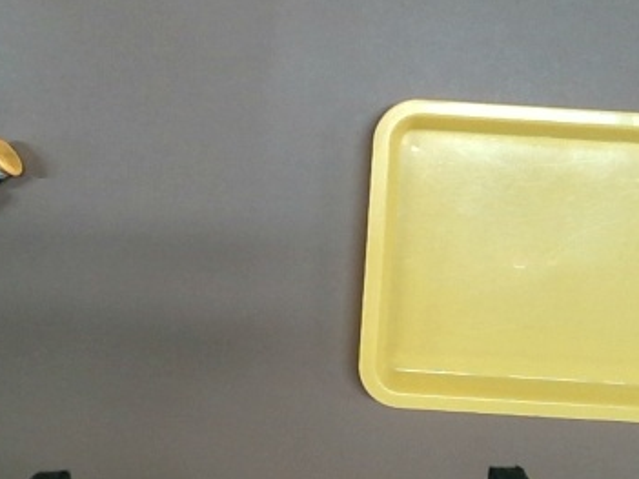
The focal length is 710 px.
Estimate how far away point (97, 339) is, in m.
0.64
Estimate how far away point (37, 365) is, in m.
0.64
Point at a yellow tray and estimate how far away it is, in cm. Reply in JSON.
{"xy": [561, 115], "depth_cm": 59.1}
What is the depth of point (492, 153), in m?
0.61
